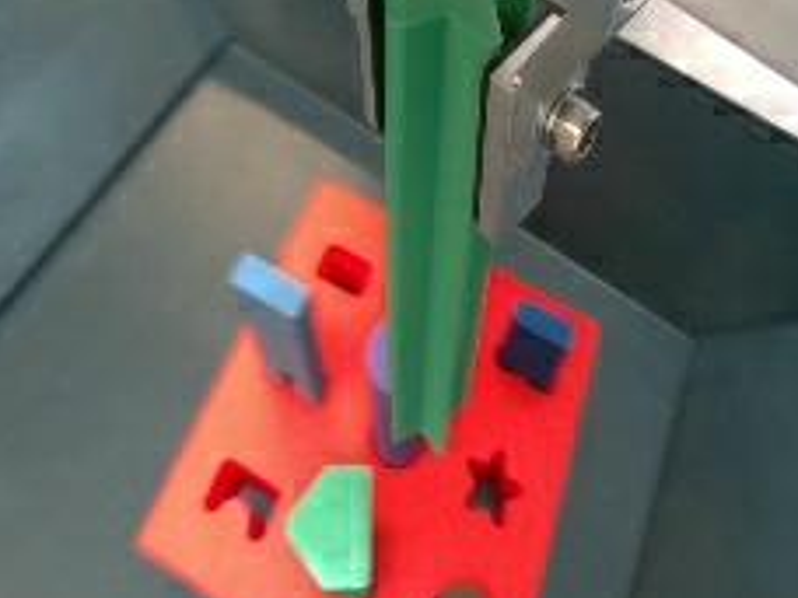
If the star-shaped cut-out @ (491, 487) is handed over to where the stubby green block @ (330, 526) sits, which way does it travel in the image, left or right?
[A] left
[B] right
A
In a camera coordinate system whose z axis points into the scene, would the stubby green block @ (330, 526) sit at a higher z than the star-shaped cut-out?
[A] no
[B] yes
A
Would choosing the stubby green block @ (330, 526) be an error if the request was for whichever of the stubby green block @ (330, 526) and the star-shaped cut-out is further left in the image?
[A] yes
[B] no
B
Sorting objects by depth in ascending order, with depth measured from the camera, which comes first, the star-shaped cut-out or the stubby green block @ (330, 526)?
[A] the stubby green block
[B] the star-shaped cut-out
A
